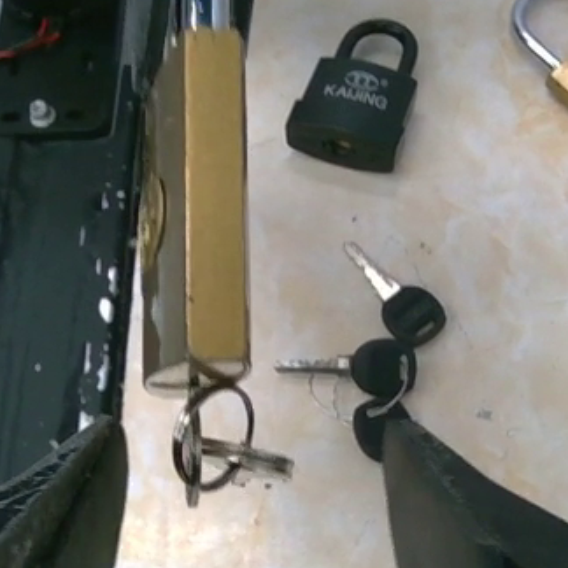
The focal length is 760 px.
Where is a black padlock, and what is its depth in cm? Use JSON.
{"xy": [349, 114], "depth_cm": 36.7}
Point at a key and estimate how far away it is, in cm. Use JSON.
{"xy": [381, 367], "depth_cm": 33.9}
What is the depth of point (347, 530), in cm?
32.6
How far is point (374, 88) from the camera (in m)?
0.372
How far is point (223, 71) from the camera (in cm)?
11.1
